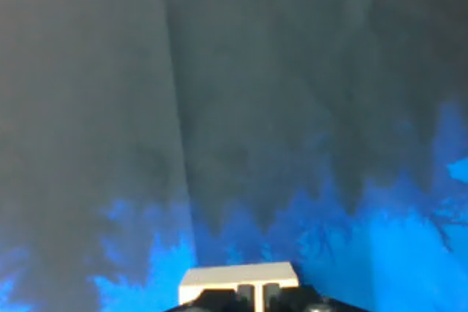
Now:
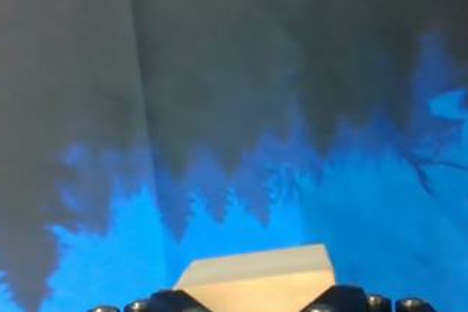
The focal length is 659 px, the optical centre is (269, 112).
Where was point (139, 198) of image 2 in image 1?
[178, 251]
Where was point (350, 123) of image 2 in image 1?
[376, 184]
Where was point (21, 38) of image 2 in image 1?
[70, 98]
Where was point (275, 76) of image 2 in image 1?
[307, 139]
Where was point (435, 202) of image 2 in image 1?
[454, 260]
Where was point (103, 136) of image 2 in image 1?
[145, 193]
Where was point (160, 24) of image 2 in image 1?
[200, 88]
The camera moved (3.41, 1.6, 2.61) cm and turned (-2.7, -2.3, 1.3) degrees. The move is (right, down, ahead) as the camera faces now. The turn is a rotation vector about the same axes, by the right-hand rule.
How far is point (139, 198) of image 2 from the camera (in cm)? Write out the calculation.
Same point in image 1: (178, 251)
Lens distortion: small
With the camera's turn undone = (178, 251) rotated by (2.7, 2.3, -1.3) degrees = (208, 220)
Shift in x = 208 - 139 = 69 px
Pixels from centre = 208 - 269 = -61 px
Depth = (focal length * move right - pixels from centre * move ahead) / shift = (659 * 3.41 - (-61) * 2.61) / 69 = (2247.19 - (-159.21)) / 69 = 2406.4 / 69 = 34.9 cm
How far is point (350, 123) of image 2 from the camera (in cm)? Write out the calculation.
Same point in image 1: (376, 184)
Lens distortion: small
With the camera's turn undone = (376, 184) rotated by (2.7, 2.3, -1.3) degrees = (404, 150)
Shift in x = 404 - 350 = 54 px
Pixels from centre = 404 - 269 = 135 px
Depth = (focal length * move right - pixels from centre * move ahead) / shift = (659 * 3.41 - 135 * 2.61) / 54 = (2247.19 - 352.35) / 54 = 1894.84 / 54 = 35.1 cm
